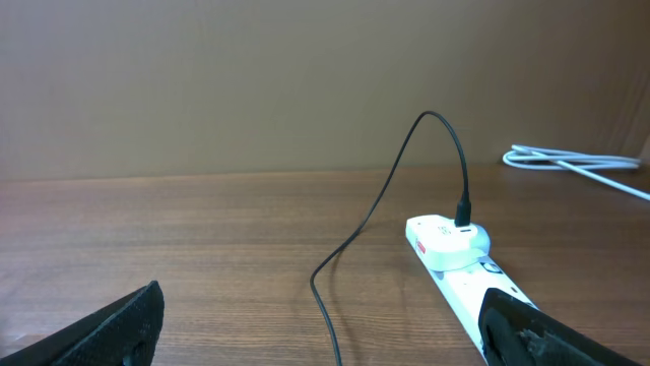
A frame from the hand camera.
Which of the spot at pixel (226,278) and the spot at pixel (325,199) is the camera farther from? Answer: the spot at pixel (325,199)
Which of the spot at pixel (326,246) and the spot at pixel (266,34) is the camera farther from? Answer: the spot at pixel (266,34)
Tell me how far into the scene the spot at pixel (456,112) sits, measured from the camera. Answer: 57.4 cm
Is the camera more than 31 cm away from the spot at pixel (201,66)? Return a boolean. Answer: true
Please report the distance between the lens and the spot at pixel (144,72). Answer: 56.4 cm
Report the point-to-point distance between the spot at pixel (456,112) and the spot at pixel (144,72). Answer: 54.5 cm
